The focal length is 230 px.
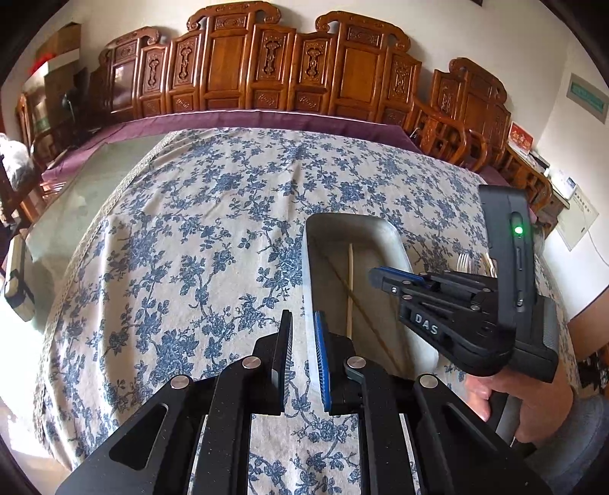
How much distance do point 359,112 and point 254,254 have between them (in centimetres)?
115.5

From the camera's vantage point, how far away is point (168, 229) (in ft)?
1.03

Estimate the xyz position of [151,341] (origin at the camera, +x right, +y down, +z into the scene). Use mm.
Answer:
(-172, 92, 211)

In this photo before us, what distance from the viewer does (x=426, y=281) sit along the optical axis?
18.5cm

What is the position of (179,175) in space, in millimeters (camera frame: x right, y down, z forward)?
(-251, -169, 403)

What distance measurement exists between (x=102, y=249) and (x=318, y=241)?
0.34 meters

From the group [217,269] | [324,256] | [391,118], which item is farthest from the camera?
[391,118]

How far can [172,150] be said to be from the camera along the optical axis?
17.81 inches

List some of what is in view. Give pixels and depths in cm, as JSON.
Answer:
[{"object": "thin brown wooden chopstick", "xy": [367, 321], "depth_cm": 26.3}, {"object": "long grey metal tray", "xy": [404, 259], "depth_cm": 26.5}]

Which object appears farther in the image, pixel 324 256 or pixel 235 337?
pixel 324 256

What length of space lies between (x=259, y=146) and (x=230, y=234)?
0.29 m

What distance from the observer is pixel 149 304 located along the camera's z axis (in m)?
0.24

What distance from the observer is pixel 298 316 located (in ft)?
0.85

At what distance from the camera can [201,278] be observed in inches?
10.70

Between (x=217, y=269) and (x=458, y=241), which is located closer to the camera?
(x=217, y=269)

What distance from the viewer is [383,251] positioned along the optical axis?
32.2 centimetres

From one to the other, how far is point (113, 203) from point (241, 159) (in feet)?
0.94

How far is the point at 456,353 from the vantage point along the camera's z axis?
0.11m
